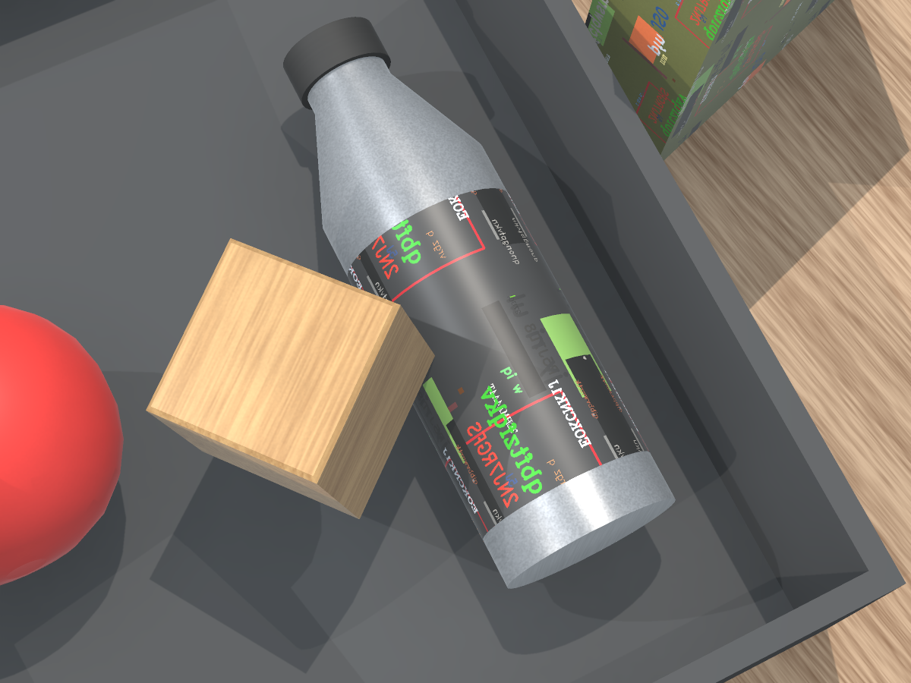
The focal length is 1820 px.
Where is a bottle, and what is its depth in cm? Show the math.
Position in the image: (476, 314)
Endpoints: (315, 30), (596, 551)
Apparent span = sqrt((596 - 315)^2 + (551 - 30)^2) = 592 px
Actual span ≈ 17.4 cm
Distance = focal length * actual span / apparent span = 1820 * 17.4 / 592 = 53.5 cm
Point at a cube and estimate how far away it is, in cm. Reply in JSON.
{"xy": [294, 377], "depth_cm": 45.8}
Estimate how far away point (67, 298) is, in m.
0.55
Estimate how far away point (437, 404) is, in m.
0.51
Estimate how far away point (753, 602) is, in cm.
53.8
